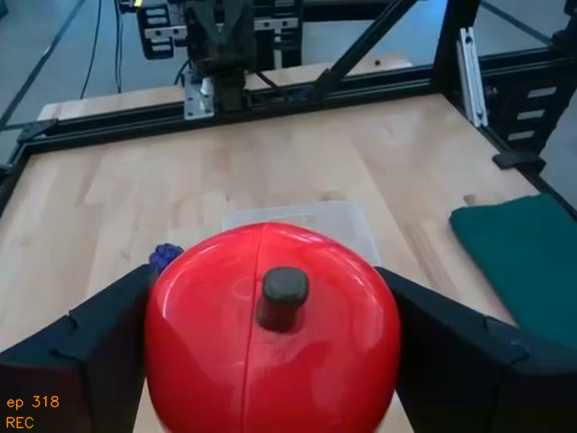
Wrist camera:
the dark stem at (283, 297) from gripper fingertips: 48 millimeters.
